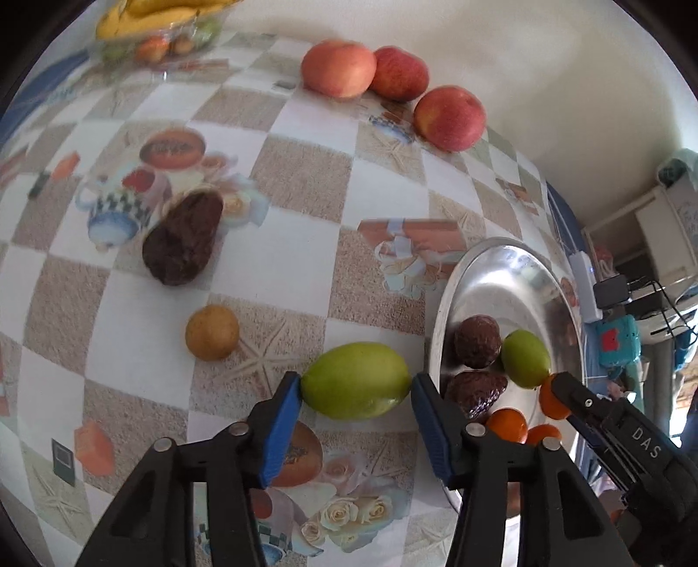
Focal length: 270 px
Depth to pixel 418,184, please.
Around 20.5 centimeters.
Quick one: depth of pixel 362,449?
Around 13.9 centimeters.
What's the length of the vector from pixel 320,481 to pixel 362,449?
Around 3.1 centimeters.
Answer this for the image: pixel 215,134 closer to the camera than pixel 235,438?
No.
what depth is pixel 493,212 at
Around 24.1 centimeters.
What is the depth value of pixel 333,368?
Around 11.4 centimeters.
